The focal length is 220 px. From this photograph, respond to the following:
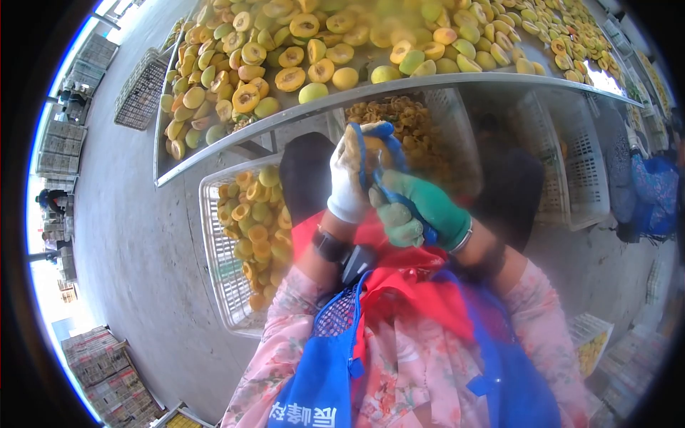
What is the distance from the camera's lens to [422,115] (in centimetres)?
70.2

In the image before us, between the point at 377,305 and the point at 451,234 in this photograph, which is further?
the point at 451,234

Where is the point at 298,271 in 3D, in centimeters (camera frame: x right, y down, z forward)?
(-9.4, 8.7, 32.3)

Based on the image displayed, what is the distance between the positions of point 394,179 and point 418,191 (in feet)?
0.11

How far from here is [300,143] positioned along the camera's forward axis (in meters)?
0.40

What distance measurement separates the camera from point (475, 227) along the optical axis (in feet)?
0.87

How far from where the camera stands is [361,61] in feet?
1.34

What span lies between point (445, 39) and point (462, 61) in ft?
0.21

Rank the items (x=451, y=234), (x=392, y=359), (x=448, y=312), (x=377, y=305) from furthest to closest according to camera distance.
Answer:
(x=451, y=234)
(x=377, y=305)
(x=448, y=312)
(x=392, y=359)

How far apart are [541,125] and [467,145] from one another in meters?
0.37

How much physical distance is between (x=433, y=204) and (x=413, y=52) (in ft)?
1.02

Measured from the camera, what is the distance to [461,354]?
0.524ft

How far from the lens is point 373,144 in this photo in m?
0.28

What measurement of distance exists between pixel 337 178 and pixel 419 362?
24.1 cm

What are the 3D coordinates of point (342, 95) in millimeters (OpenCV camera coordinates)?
(-30, -211, 343)

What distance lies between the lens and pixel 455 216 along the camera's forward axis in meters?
0.26

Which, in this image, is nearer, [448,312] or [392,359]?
[392,359]

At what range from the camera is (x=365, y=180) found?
284 millimetres

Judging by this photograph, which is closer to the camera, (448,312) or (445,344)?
(445,344)

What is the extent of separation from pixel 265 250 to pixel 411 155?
532 millimetres

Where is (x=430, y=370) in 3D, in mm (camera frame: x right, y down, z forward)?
(62, 135, 149)

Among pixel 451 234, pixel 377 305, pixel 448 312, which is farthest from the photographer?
pixel 451 234

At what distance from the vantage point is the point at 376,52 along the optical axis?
0.40m
